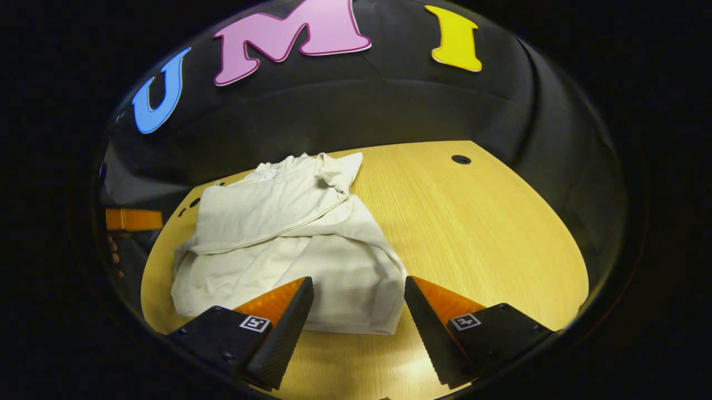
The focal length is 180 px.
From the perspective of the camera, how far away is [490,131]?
1.424 feet

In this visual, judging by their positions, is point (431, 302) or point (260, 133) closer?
point (431, 302)

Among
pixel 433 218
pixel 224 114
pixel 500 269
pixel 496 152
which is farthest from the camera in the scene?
pixel 496 152

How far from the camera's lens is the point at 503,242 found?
20.3 cm

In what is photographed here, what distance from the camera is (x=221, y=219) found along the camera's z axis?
31.1cm

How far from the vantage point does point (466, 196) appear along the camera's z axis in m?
0.29

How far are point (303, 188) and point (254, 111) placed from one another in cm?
26.7

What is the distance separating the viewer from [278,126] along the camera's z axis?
15.46 inches

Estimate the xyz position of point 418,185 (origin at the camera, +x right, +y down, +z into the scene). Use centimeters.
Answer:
(12.1, -4.4, 33.7)

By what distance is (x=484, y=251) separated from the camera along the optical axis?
20.3cm

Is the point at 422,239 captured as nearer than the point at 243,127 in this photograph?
Yes

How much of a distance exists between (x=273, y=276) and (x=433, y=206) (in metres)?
0.28

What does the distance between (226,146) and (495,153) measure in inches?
35.59

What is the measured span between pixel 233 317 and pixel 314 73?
0.46 meters

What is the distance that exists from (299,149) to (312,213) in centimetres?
29.5

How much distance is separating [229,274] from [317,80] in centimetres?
47.0

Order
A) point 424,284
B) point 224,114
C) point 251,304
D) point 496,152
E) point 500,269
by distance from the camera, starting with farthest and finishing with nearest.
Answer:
point 496,152 > point 224,114 > point 500,269 > point 424,284 > point 251,304

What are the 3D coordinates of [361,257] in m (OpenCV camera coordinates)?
(0.005, 0.078, 0.222)

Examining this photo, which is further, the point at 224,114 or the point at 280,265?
the point at 224,114

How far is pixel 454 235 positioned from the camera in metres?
0.24

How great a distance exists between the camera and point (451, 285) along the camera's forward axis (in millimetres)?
179

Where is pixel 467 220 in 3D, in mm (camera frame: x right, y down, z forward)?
(180, 30, 251)

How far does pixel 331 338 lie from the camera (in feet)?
0.48
